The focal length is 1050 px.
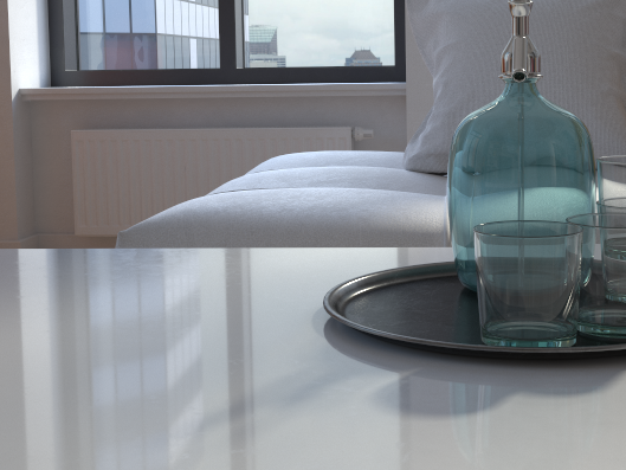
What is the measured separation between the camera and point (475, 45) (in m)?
2.18

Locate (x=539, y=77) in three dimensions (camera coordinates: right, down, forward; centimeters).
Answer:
(20, -14, 89)

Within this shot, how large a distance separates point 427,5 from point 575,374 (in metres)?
1.82

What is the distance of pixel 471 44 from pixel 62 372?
1.63 m

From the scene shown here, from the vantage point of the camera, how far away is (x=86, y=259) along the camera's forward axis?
3.76 feet

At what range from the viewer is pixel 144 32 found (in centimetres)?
388

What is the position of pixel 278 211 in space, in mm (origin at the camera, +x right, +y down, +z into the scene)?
(-53, -38, 1655)

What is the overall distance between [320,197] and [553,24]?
28.9 inches

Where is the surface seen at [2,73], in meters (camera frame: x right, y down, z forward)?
(-1.02, -0.53, 3.50)

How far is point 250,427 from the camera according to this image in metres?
0.60

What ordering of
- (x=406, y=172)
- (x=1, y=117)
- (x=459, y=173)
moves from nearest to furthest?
(x=459, y=173) < (x=406, y=172) < (x=1, y=117)

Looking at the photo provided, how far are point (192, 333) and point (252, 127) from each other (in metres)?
2.76

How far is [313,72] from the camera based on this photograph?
146 inches

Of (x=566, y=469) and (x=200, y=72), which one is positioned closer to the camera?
(x=566, y=469)

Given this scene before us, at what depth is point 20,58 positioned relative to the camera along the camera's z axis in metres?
3.57

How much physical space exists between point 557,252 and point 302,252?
485 mm

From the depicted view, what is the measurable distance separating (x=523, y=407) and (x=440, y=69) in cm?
172

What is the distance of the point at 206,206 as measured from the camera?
5.53 ft

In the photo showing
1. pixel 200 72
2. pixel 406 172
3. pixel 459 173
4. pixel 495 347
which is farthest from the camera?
pixel 200 72

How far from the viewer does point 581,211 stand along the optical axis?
0.87m

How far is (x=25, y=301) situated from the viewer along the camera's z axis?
0.95 meters

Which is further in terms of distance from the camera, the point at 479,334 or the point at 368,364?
the point at 479,334
